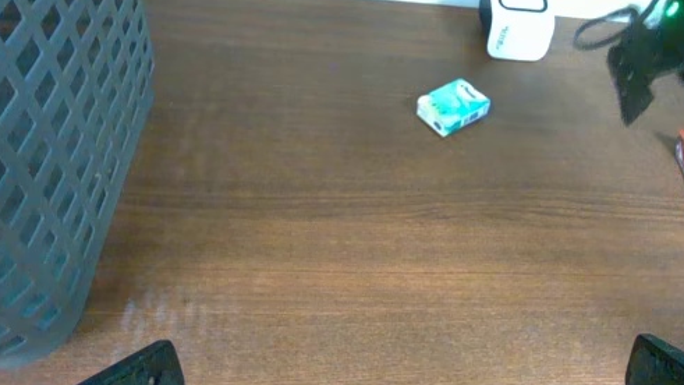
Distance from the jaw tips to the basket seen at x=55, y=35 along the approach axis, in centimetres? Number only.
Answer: 22.2
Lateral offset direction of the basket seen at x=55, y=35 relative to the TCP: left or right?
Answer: left
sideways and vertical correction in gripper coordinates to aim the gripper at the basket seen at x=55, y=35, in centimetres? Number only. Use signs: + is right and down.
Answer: (-21.8, -4.3)
